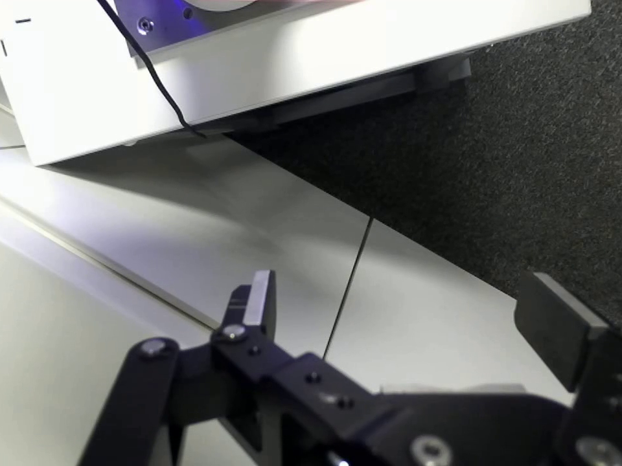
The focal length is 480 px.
> Please report the distance between the lens and the surface at (229, 381).
A. 0.112 m B. 0.230 m C. 0.054 m
A
> Can you tell how far the surface at (291, 373) is from the camera?
A. 0.046 m B. 0.023 m C. 0.093 m D. 0.011 m
C
> What is the true 3D distance from the surface at (345, 209) to the surface at (121, 401)?
A. 2.066 m B. 1.039 m C. 0.523 m
B
> From where the camera stands, is the surface at (19, 216) or the surface at (121, 401) closer?
A. the surface at (121, 401) B. the surface at (19, 216)
A
> The surface at (229, 381) and the surface at (19, 216): distance?
A. 0.199 m B. 0.294 m C. 0.643 m D. 0.435 m
D
